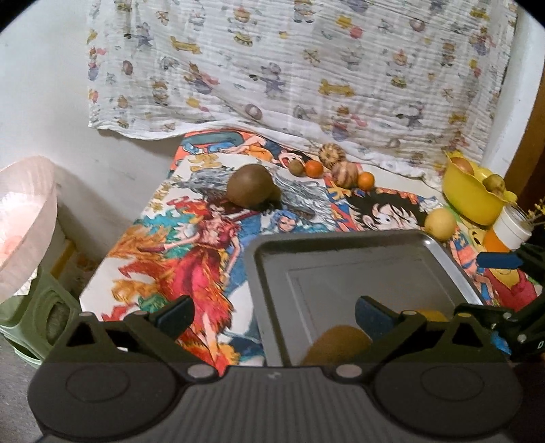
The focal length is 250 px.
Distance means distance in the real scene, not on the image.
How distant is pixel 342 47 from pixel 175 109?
364 millimetres

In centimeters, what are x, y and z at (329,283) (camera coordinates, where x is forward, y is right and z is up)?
(26.9, 6.0, -5.1)

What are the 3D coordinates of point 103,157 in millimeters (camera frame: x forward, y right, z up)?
(560, -480, 221)

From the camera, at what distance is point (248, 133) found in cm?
48.8

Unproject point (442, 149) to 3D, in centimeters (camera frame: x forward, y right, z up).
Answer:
(49.4, 41.3, 21.5)

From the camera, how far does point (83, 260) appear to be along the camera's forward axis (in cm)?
83.1

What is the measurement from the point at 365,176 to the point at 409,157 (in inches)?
7.92

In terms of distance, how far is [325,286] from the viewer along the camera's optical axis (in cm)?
26.3

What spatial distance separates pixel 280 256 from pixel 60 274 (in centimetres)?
96.0

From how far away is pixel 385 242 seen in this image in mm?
333

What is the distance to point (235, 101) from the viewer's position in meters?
0.453

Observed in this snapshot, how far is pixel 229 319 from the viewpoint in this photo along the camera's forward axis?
0.730 ft

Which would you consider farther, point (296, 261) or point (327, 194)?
point (327, 194)

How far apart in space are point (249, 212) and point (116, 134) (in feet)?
1.553

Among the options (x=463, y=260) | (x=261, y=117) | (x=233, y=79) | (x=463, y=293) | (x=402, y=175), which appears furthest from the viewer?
(x=402, y=175)

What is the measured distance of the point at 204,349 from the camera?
0.642ft

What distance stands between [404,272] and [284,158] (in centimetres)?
30.5

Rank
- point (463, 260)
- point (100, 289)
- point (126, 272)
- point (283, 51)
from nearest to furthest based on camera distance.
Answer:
point (100, 289) < point (126, 272) < point (463, 260) < point (283, 51)

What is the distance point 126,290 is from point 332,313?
0.194 metres

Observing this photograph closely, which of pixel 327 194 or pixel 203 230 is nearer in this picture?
pixel 203 230

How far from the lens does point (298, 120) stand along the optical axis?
18.59 inches

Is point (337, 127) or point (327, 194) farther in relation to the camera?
point (337, 127)

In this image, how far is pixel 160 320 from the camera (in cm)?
9.3
